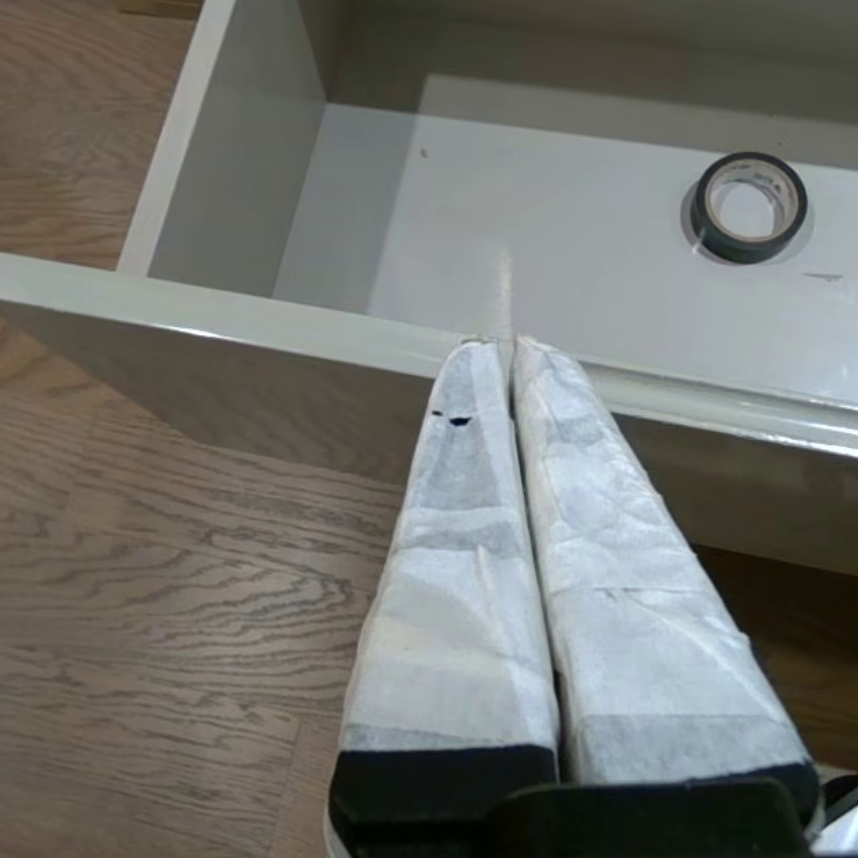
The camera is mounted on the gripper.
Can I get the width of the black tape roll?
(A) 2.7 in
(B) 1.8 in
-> (A)
